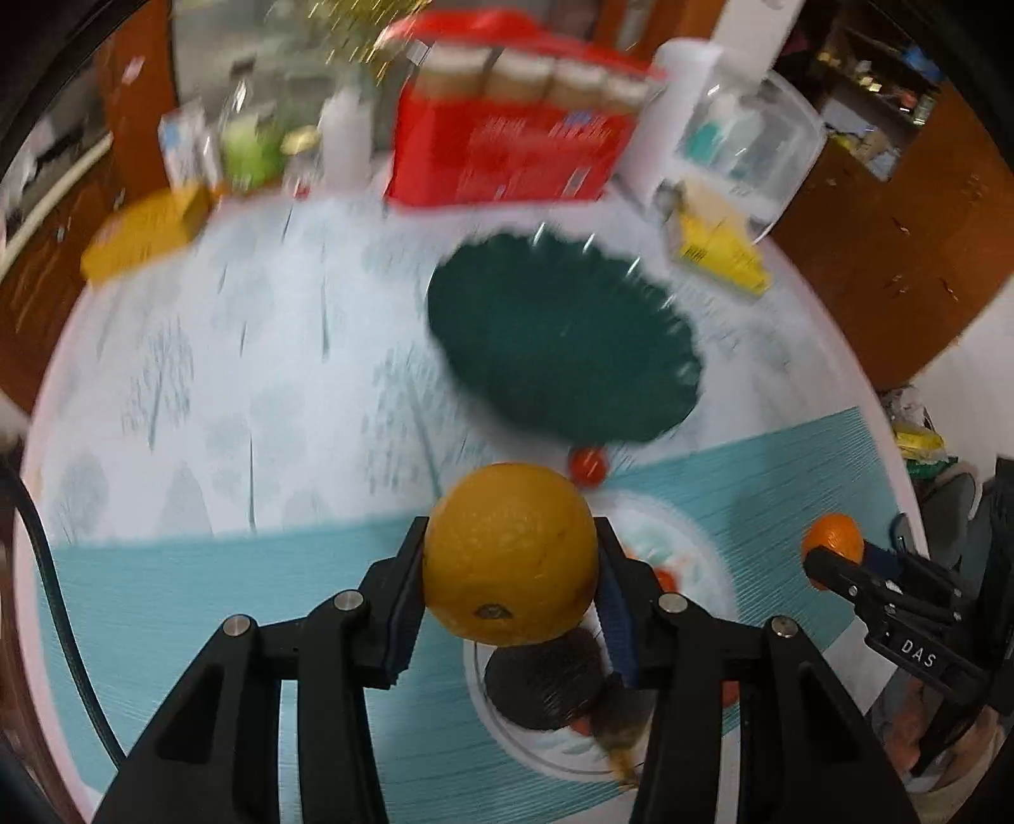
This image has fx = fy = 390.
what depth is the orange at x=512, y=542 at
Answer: Roughly 4 inches
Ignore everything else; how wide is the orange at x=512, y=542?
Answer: Roughly 2 inches
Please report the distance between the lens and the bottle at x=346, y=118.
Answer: Roughly 12 inches
